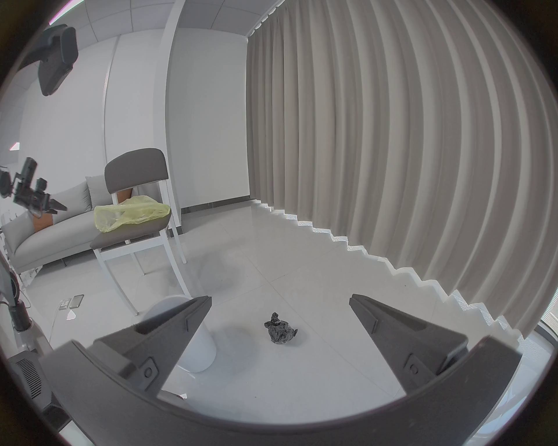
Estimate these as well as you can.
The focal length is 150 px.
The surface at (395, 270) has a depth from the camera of 0.82 meters.
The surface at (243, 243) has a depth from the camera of 1.26 meters.
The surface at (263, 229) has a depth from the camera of 1.50 meters.
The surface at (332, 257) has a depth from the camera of 1.05 meters.
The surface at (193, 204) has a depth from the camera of 2.03 meters.
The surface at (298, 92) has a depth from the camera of 1.11 meters.
